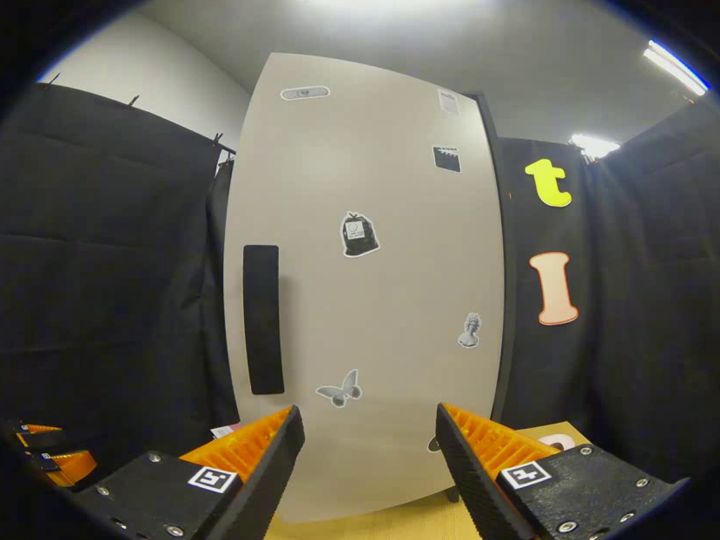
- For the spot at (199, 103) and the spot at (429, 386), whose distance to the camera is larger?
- The spot at (199, 103)
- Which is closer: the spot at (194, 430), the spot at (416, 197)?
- The spot at (416, 197)
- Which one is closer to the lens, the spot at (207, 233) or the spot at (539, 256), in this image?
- The spot at (539, 256)
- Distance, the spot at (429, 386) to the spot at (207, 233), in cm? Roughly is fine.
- 103 centimetres
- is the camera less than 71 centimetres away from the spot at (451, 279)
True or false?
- True
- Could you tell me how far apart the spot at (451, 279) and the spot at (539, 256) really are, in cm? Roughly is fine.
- 72 centimetres
